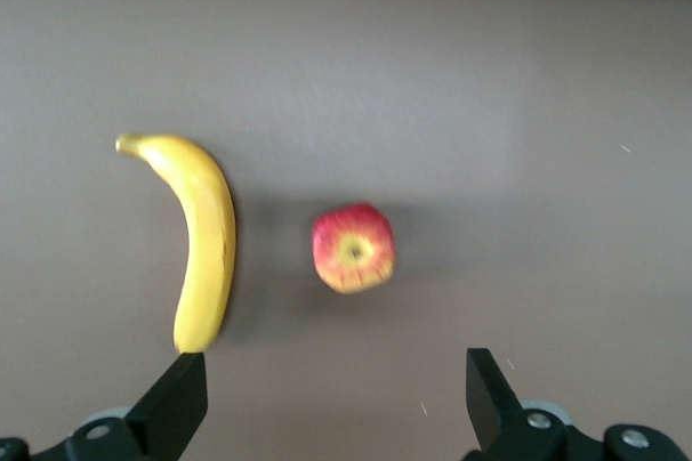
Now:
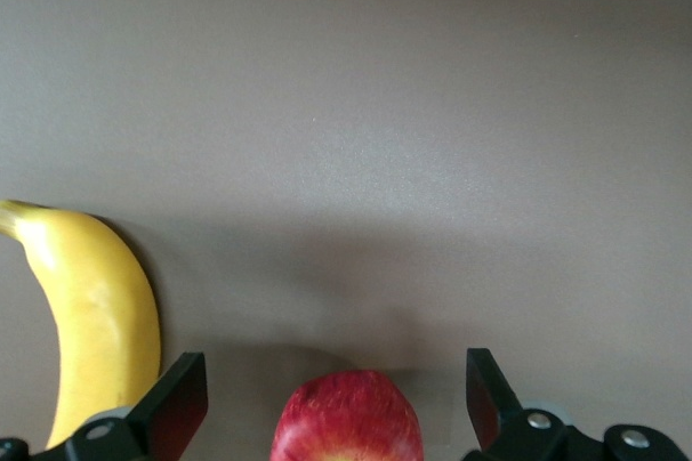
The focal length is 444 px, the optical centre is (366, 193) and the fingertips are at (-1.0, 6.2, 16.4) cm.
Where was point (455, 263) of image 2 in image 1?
[402, 138]
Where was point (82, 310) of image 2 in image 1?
[192, 187]
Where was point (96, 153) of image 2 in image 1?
[173, 98]
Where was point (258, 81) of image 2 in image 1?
[267, 42]
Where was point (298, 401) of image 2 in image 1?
[323, 217]
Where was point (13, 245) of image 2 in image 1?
[134, 162]
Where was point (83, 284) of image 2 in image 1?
[190, 172]
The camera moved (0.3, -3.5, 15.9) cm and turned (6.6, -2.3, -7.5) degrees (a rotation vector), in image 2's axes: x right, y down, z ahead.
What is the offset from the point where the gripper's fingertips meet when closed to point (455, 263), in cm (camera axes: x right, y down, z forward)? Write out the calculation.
Same point in image 1: (402, 138)
Lens distortion: small
With the camera's turn undone = (402, 138) rotated by (-6.6, 2.3, 7.5) degrees = (423, 195)
Parallax in y = 195 - 263 = -68 px
Pixels from centre = 195 - 193 = 2 px
Depth = (focal length × move down - pixels from centre × move ahead) / parallax = (444 × (-3.5) - 2 × 15.9) / (-68) = (-1554 - 31.8) / (-68) = -1585.8 / (-68) = 23.3 cm
Right of the camera = (x - centre x) × depth / focal length = (455 - 366) × 23.3 / 444 = 4.7 cm
Down from the camera = (y - centre y) × depth / focal length = (263 - 193) × 23.3 / 444 = 3.7 cm
From the fingertips = (right, down, depth) - fingertips = (4.7, 3.7, 23.3) - (-1.0, 6.2, 16.4) = (5.7, -2.5, 6.9) cm
Between the fingers? no
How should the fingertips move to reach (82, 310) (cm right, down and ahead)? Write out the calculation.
Same point in image 1: (192, 187)
Lens distortion: small
With the camera's turn undone = (192, 187) rotated by (-6.6, 2.3, 7.5) degrees = (211, 217)
Parallax in x = 211 - 82 = 129 px
Pixels from centre = 211 - 366 = -155 px
Depth = (focal length × move right - pixels from centre × move ahead) / parallax = (444 × 0.3 - (-155) × 15.9) / 129 = (133.2 - (-2464.5)) / 129 = 2597.7 / 129 = 20.1 cm
Right of the camera ≈ -13.0 cm
Down from the camera ≈ 5.4 cm
From the fingertips = (right, down, depth) - fingertips = (-13.0, 5.4, 20.1) - (-1.0, 6.2, 16.4) = (-12.0, -0.8, 3.7) cm
Between the fingers? no
